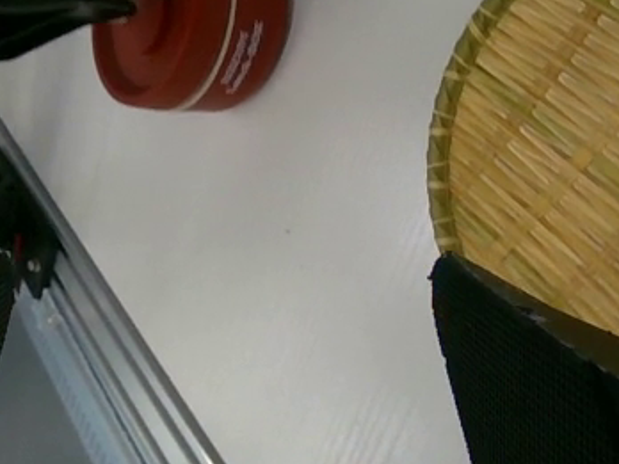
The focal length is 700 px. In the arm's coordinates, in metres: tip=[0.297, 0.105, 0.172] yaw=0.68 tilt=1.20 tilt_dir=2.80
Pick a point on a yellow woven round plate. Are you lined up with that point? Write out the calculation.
Yellow woven round plate: at (616, 146)
Spot straight below the gripper: (566, 244)
Offset right in the picture ≈ 0.016 m
Offset up in the picture ≈ 0.033 m
Picture right, in the arm's axes = (cos(yaw), sin(yaw)) = (cos(0.68), sin(0.68)) = (0.778, 0.629)
Picture up, in the arm's axes = (-sin(yaw), cos(yaw)) = (-0.629, 0.778)
Move = offset right × picture right + offset up × picture up = 0.016 × (0.778, 0.629) + 0.033 × (-0.629, 0.778) = (-0.008, 0.036) m
Goal = tip + move = (0.297, 0.105) + (-0.008, 0.036) = (0.289, 0.141) m
Length of the move = √((-0.008)² + 0.036²) = 0.037 m
Lined up (within 0.02 m)? 0.037 ≥ 0.02, so no
